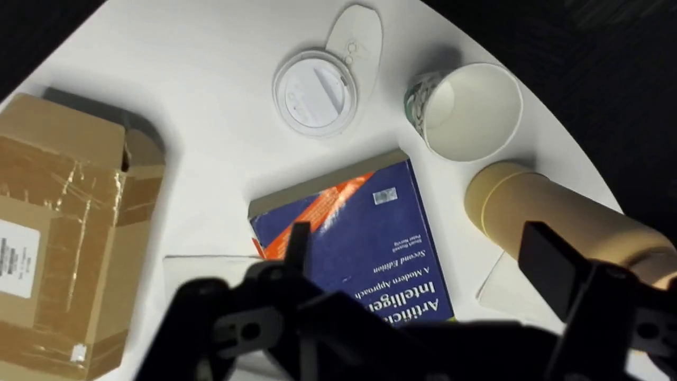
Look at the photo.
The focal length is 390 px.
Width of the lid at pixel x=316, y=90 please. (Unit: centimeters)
Roughly 9 centimeters

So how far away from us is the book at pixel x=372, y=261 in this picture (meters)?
Roughly 0.45 meters

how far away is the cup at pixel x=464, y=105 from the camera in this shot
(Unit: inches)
Roughly 16 inches

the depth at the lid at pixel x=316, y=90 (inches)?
Roughly 16 inches

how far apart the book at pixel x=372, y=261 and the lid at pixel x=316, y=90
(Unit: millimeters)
Roughly 201 millimeters

